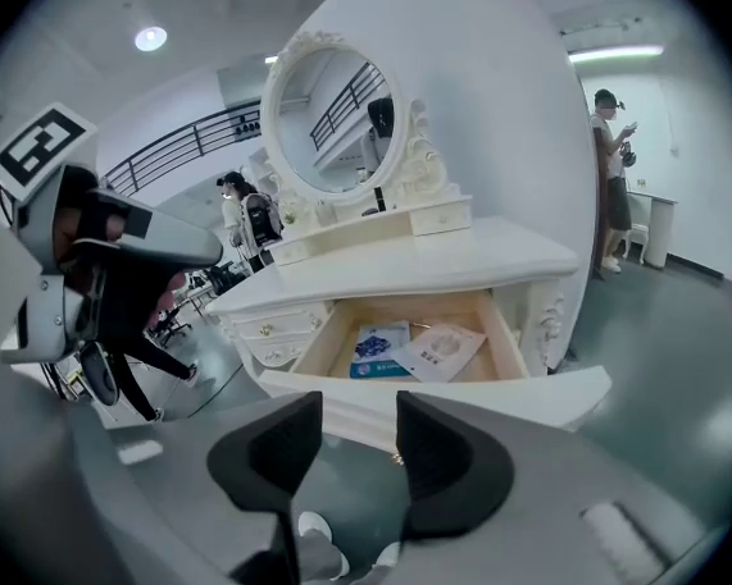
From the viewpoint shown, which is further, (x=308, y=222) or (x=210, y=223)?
(x=210, y=223)

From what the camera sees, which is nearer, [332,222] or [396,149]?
[396,149]

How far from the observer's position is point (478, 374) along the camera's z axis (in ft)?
0.883

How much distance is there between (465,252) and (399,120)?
492 millimetres

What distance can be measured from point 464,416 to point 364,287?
0.292m

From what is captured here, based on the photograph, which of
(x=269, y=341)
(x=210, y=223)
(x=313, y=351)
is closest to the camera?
(x=313, y=351)

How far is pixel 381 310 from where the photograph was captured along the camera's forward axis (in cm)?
45.2

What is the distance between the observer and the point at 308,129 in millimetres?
600

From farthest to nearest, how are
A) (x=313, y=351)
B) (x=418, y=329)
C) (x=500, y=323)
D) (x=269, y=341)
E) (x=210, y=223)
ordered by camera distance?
(x=210, y=223), (x=269, y=341), (x=418, y=329), (x=313, y=351), (x=500, y=323)

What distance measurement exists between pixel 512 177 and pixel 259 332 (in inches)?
38.88

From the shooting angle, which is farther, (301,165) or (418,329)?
(301,165)

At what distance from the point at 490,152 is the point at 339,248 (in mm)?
674

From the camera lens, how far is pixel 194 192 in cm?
275.5

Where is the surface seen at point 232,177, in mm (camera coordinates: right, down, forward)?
(-1164, -1034, 1343)

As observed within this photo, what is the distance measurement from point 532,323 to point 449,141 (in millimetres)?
746

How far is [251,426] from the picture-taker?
0.058 meters

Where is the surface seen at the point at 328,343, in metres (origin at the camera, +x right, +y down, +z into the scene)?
(-0.072, 0.101, 0.364)

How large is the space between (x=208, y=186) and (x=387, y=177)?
14.020ft

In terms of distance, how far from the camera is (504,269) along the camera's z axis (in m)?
0.261

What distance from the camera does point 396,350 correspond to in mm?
355

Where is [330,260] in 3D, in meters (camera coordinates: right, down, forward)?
(-0.112, -0.101, 0.593)

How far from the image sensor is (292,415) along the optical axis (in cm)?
7.4

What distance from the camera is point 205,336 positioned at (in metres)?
2.209
